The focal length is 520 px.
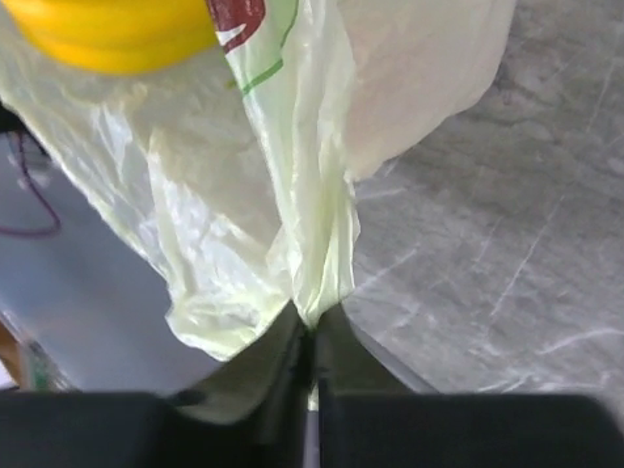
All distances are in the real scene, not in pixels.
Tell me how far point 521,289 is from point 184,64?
0.707ft

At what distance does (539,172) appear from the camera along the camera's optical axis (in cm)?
25.7

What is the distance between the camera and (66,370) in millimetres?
831

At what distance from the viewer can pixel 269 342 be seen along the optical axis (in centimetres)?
10.3

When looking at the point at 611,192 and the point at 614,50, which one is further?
the point at 611,192

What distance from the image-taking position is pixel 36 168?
0.620 m

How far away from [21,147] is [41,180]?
0.142ft

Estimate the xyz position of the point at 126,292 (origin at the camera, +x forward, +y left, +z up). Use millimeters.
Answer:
(596, 212, -68)

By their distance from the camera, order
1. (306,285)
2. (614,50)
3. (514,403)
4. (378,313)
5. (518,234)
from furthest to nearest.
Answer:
1. (378,313)
2. (518,234)
3. (614,50)
4. (306,285)
5. (514,403)

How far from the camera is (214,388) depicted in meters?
0.081

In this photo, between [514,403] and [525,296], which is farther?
[525,296]

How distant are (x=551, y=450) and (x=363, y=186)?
0.991 ft

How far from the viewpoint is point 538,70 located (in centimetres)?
24.0

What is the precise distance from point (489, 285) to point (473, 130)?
9.1 cm

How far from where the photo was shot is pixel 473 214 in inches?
11.32

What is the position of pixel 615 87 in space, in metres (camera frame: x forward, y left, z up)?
(0.222, -0.135, 0.065)

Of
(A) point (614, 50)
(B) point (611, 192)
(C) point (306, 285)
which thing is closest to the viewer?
(C) point (306, 285)

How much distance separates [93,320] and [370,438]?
0.723 meters

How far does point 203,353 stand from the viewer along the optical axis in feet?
1.750

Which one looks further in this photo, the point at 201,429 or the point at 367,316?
the point at 367,316

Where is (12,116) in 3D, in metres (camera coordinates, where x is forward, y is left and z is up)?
(0.547, 0.312, 0.123)

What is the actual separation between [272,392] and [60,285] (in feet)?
2.362

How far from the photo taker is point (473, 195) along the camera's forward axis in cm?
28.4
